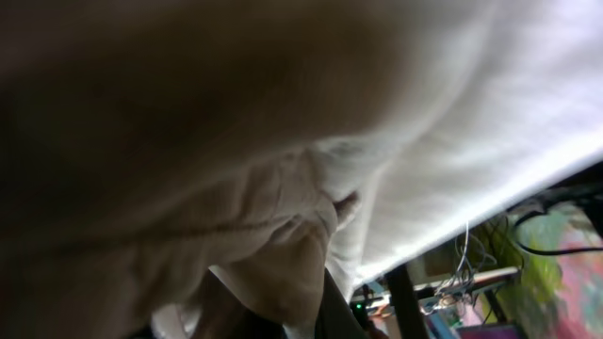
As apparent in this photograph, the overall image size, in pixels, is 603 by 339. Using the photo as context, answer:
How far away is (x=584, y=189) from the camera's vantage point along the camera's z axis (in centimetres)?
31.1

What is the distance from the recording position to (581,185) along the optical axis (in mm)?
312

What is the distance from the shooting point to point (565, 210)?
1.095 ft

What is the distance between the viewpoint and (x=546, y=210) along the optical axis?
0.345 metres

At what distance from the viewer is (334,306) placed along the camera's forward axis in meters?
0.066
